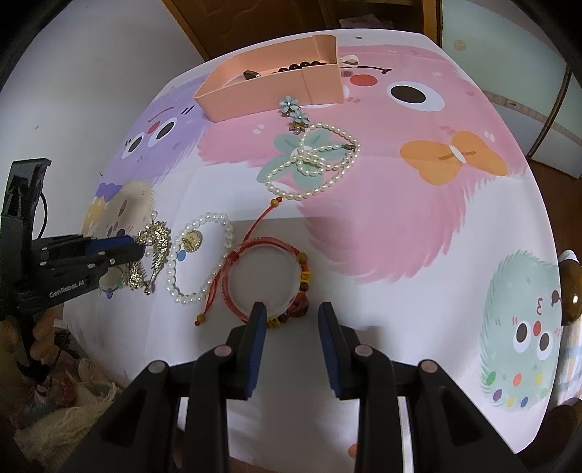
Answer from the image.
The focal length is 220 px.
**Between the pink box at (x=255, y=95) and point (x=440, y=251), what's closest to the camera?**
Point (x=440, y=251).

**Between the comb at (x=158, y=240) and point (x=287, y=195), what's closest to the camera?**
Point (x=287, y=195).

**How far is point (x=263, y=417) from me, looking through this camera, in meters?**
Its depth is about 0.115 m.

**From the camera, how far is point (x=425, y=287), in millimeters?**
118 mm or so.

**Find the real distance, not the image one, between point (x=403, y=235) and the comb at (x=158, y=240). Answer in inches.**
It comes to 8.4 in.

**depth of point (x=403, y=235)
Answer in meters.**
Depth: 0.133 m.

